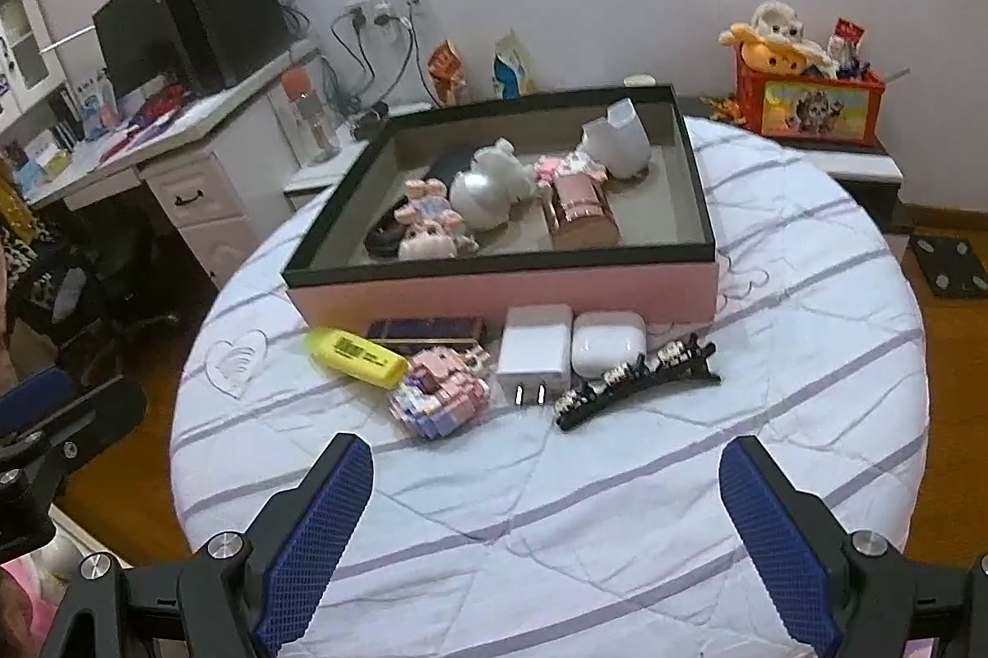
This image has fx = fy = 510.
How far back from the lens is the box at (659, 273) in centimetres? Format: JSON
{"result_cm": 28.1}
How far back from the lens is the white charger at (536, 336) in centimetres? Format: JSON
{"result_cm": 29.3}
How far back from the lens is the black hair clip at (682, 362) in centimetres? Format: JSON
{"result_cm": 26.2}
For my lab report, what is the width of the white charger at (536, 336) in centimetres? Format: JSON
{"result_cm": 4.1}
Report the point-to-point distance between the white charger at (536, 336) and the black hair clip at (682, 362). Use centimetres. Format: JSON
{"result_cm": 8.5}
